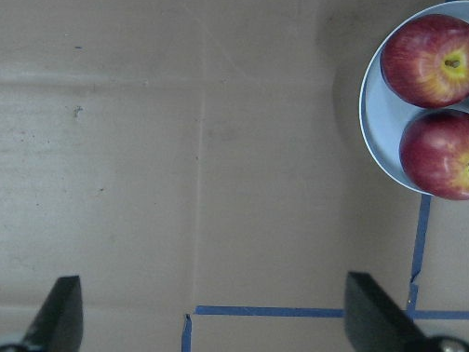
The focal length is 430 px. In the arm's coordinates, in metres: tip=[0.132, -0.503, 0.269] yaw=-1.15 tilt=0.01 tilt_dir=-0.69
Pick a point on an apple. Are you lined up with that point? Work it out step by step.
Apple: pixel (428, 58)
Going straight down, the gripper lands at: (190, 161)
Offset right in the image ≈ 0.189 m
Offset up in the image ≈ 0.092 m
Image right, in the arm's axes = (cos(yaw), sin(yaw)) = (cos(-1.15), sin(-1.15)) = (0.408, -0.913)
Image up, in the arm's axes = (-sin(yaw), cos(yaw)) = (0.913, 0.408)
Move = offset right × image right + offset up × image up = 0.189 × (0.408, -0.913) + 0.092 × (0.913, 0.408) = (0.161, -0.135) m
Goal = tip + move = (0.132, -0.503) + (0.161, -0.135) = (0.293, -0.638) m
Distance to move = √(0.161² + (-0.135)²) = 0.210 m
Lined up (within 0.02 m)? 0.210 ≥ 0.02, so no
